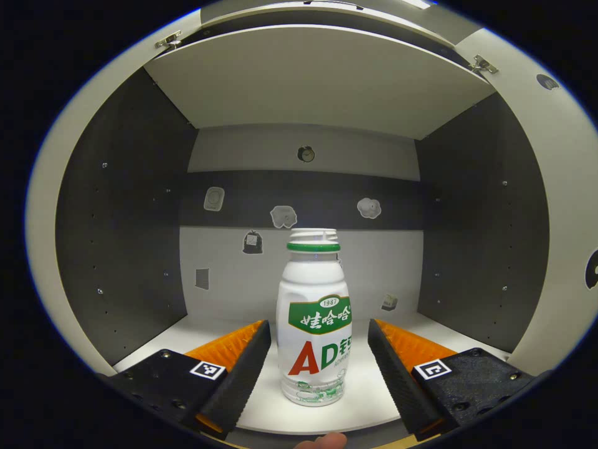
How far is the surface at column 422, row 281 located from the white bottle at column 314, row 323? 34.8 cm
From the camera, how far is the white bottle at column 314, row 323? 11.2 cm
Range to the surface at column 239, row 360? 9.1 cm
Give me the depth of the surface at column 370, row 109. 28.4 cm
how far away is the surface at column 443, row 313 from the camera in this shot 26.1 cm
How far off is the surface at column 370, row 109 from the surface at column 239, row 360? 41.2 cm
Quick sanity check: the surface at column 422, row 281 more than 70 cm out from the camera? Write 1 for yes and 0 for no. 0
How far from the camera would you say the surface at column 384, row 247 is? 35.6 cm
